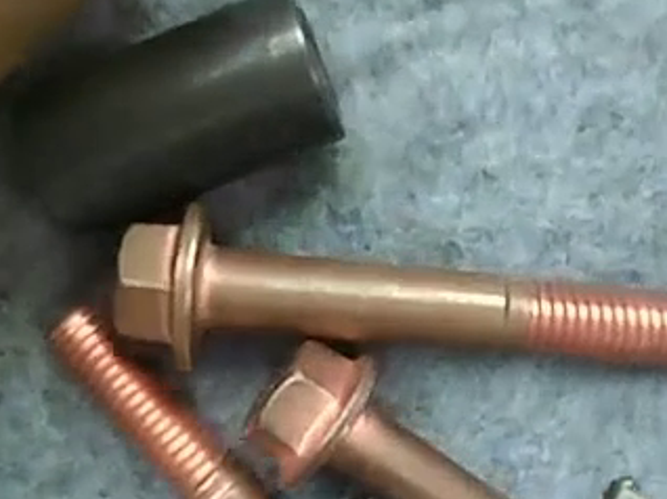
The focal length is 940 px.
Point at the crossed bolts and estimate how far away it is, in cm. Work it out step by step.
Pixel: (420, 294)
Opposite edges: (116, 288), (619, 286)
Span in pixels = √((619 − 116)² + (288 − 286)²) = 503 px
Real span ≈ 6.0 cm
Depth = focal length × real span ÷ span in pixels = 940 × 6.0 ÷ 503 = 11.2 cm
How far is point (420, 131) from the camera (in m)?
0.117
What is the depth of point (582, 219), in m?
0.119
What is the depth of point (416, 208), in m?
0.119
